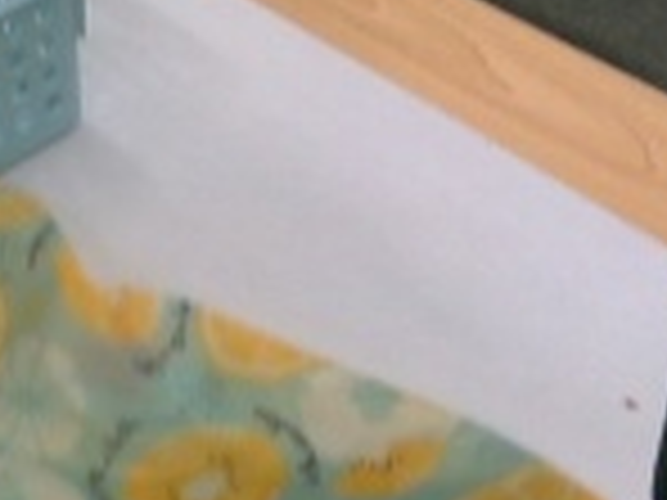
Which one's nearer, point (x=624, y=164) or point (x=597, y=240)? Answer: Point (x=597, y=240).
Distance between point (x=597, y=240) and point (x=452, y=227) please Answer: 2.0 inches.
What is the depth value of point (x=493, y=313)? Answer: 14.4 inches.
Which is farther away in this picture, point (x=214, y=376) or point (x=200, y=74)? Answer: Point (x=200, y=74).
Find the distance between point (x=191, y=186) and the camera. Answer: 15.3 inches.
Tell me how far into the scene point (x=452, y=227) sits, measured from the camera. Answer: 15.3 inches.
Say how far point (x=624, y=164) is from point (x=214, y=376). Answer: 8.9 inches.
